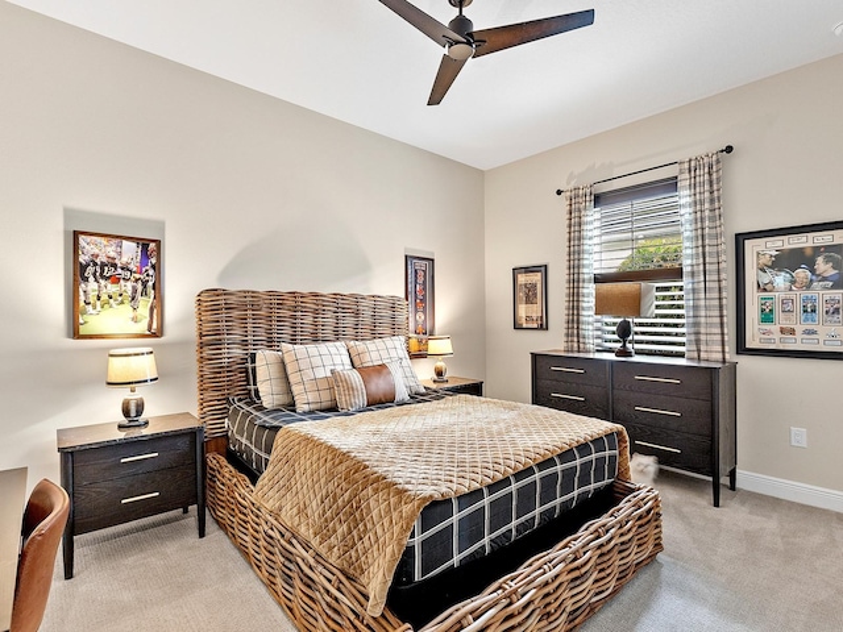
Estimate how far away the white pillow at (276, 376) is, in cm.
287.9
